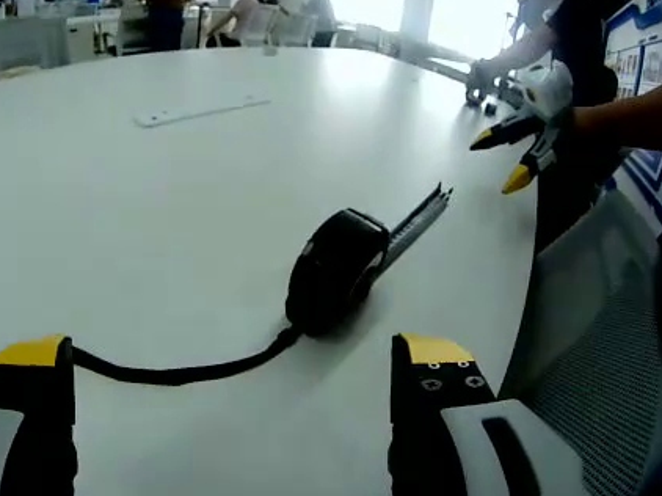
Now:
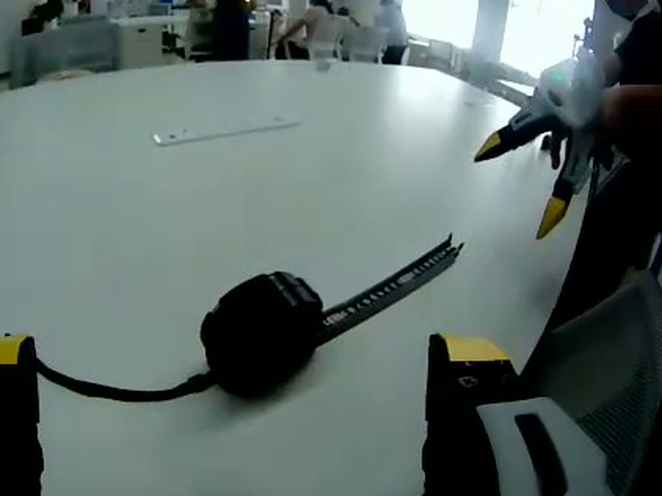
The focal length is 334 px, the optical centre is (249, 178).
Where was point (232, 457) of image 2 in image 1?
[346, 398]
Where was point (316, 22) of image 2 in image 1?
[247, 13]
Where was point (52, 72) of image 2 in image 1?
out of view
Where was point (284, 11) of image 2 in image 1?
[213, 4]
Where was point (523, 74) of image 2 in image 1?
[453, 52]
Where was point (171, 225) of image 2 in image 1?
[190, 198]
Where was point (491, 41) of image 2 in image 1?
[419, 23]
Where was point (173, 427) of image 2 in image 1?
[280, 388]
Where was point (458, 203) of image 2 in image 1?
[431, 160]
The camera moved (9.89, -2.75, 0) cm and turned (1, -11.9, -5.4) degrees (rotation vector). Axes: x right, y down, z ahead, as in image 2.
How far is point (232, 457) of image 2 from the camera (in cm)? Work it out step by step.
In image 1: (346, 398)
Lens distortion: too large to triangulate
Estimated depth ≈ 16.6 cm
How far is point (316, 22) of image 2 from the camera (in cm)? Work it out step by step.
In image 1: (247, 13)
Lens distortion: too large to triangulate
Estimated depth ≈ 296.1 cm
